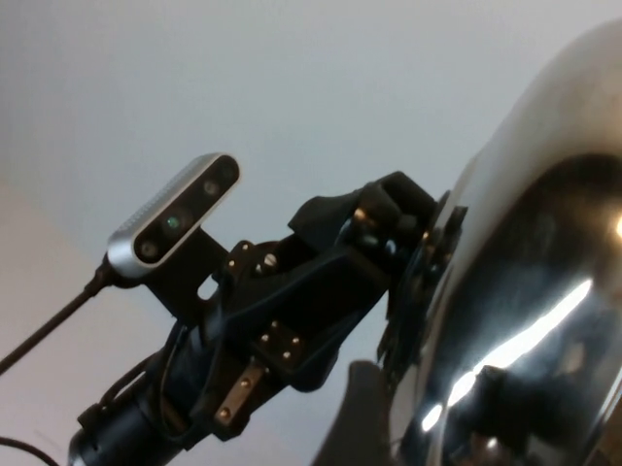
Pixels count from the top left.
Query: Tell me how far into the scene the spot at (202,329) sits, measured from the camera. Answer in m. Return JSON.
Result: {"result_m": 0.28}
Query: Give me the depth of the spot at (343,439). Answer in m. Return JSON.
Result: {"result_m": 0.09}
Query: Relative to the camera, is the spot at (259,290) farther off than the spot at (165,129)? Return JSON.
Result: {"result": false}
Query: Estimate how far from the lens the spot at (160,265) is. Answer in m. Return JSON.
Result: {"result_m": 0.29}
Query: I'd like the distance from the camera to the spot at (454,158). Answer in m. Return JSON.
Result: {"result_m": 0.72}
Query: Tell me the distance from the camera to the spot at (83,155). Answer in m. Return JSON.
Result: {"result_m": 0.89}
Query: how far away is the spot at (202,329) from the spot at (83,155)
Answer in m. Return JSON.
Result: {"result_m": 0.70}
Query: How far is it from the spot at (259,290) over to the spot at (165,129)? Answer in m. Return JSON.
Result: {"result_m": 0.64}
